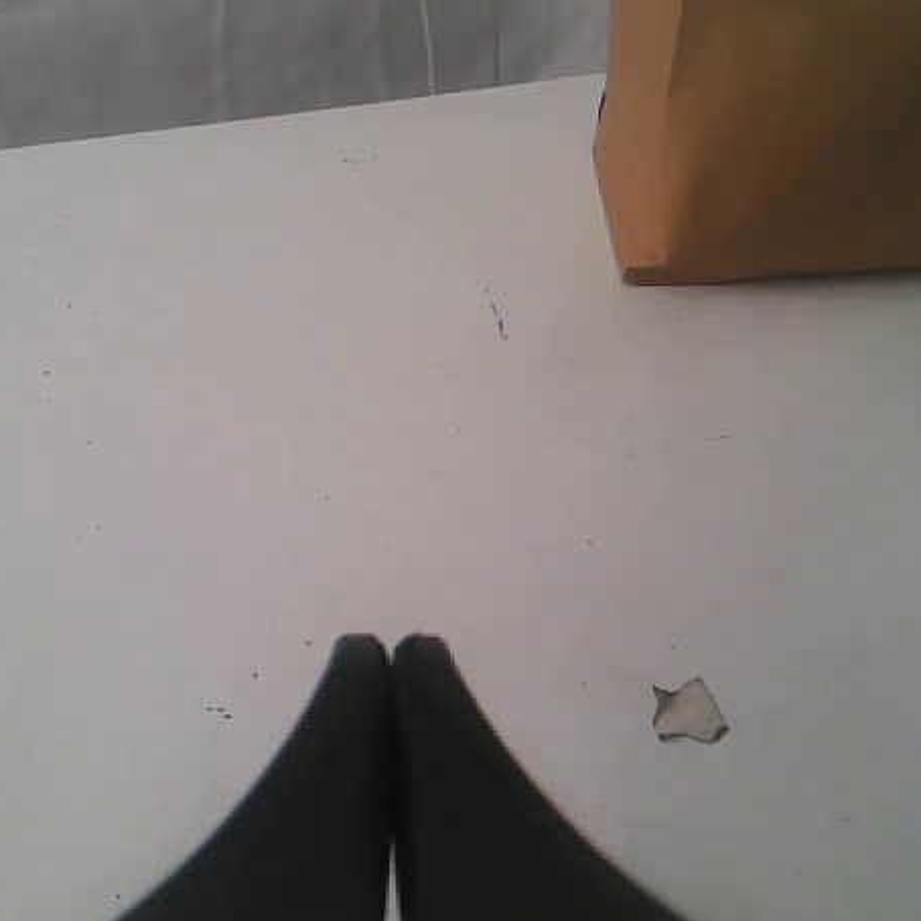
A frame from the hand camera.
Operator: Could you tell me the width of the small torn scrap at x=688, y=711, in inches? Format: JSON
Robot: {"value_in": 0.7}
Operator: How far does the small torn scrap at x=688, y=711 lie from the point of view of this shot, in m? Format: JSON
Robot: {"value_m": 0.296}
